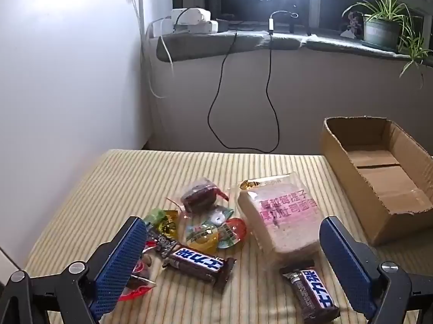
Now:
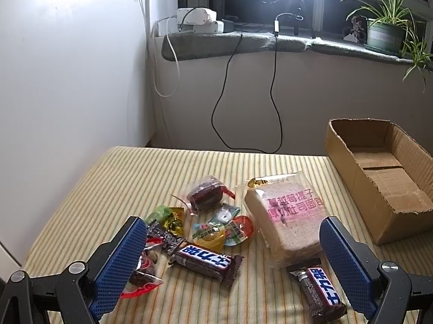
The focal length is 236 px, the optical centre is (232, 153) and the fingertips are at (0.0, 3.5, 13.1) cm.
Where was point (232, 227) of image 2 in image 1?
[225, 229]
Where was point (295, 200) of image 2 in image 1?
[288, 202]
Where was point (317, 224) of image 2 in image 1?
[314, 224]
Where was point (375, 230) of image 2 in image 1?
[371, 231]
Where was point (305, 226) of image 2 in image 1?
[298, 228]
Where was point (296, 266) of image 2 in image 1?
[289, 268]
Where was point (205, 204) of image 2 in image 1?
[198, 206]
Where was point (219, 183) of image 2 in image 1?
[212, 185]
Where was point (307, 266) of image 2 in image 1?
[300, 269]
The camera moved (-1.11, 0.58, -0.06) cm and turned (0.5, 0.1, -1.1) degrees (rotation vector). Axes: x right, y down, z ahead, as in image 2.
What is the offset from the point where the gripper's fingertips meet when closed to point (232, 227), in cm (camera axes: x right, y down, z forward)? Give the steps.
Same point in image 1: (225, 229)
Lens distortion: small
Without the rotation = (225, 229) rotated by (-0.5, -0.1, 1.1) degrees = (223, 231)
Disparity in x = 223 − 232 = -9 px, too small to triangulate
Depth ≈ 27.5 cm
Right of the camera ≈ -0.1 cm
Down from the camera ≈ 9.0 cm
Offset = (right, down, depth) − fingertips = (-0.1, 9.0, 27.5) − (0.0, 3.5, 13.1) = (-0.1, 5.5, 14.4) cm
Between the fingers? no
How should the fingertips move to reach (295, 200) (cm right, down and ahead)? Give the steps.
Same point in image 1: (288, 202)
Lens distortion: small
Without the rotation = (288, 202) rotated by (-0.5, -0.1, 1.1) degrees = (287, 205)
Disparity in x = 287 − 295 = -8 px, too small to triangulate
Depth ≈ 27.8 cm
Right of the camera ≈ 7.7 cm
Down from the camera ≈ 5.8 cm
Offset = (right, down, depth) − fingertips = (7.7, 5.8, 27.8) − (0.0, 3.5, 13.1) = (7.7, 2.3, 14.7) cm
Between the fingers? no
